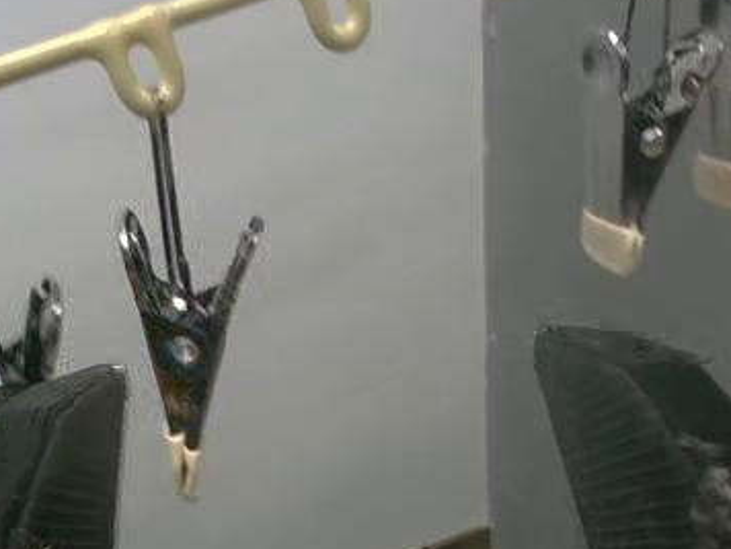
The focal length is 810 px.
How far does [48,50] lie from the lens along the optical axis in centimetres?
15.9

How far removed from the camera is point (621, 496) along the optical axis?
0.276 ft

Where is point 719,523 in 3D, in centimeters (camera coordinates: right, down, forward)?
(2.9, 2.0, 6.7)

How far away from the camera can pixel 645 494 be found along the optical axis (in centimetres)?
7.9

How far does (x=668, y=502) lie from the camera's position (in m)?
0.075

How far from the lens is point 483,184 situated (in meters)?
0.909

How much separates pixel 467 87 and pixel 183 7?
0.722 metres

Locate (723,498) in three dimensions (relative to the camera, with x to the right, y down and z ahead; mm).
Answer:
(29, 18, 68)

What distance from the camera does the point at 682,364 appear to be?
8.9cm

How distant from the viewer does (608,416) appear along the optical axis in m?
0.087

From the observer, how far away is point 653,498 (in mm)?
77

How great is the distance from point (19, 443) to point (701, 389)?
0.067m

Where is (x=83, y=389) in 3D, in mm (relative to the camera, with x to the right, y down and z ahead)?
(-31, 13, 85)

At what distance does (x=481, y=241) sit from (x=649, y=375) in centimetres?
85.7

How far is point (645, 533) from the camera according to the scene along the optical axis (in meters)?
0.079
